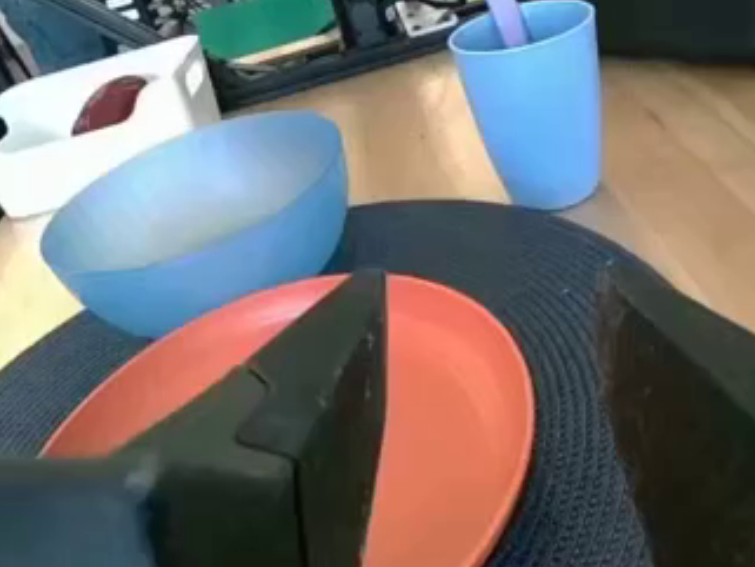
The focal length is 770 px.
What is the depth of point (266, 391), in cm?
6.9
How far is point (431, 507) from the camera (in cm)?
26.5
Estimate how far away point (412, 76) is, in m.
0.697
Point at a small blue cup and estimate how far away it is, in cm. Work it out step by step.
Pixel: (532, 83)
Endpoints: (472, 111), (601, 99)
Span in the image = sqrt((601 - 472)**2 + (111 - 99)**2) = 130 px
Real span ~ 6.8 cm
Distance from the camera = focal length * real span / span in the image = 770 * 6.8 / 130 = 40.3 cm
